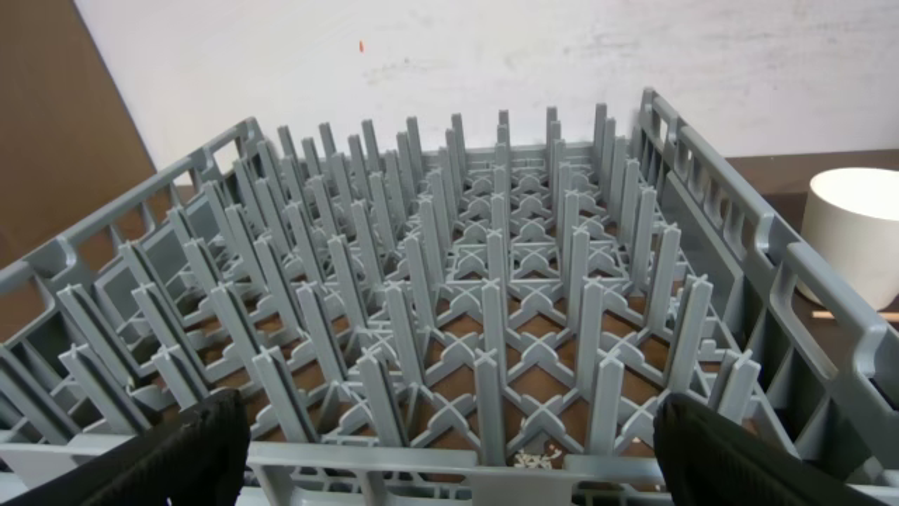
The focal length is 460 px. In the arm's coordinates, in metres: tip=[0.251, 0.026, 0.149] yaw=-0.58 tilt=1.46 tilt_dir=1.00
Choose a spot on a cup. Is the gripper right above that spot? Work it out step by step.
Cup: pixel (850, 222)
Spot straight below the gripper: below the picture
Gap right in the picture: about 0.244 m
Gap up in the picture: about 0.187 m
Picture right, in the arm's axes = (cos(yaw), sin(yaw)) = (cos(-0.58), sin(-0.58)) = (0.836, -0.548)
Picture up, in the arm's axes = (-sin(yaw), cos(yaw)) = (0.548, 0.836)
Move = gap right * picture right + gap up * picture up = 0.244 * (0.836, -0.548) + 0.187 * (0.548, 0.836) = (0.306, 0.023) m
Goal = tip + move = (0.251, 0.026) + (0.306, 0.023) = (0.557, 0.049) m
Distance to move = sqrt(0.306^2 + 0.023^2) = 0.307 m
Lined up (within 0.02 m)? 0.307 >= 0.02, so no
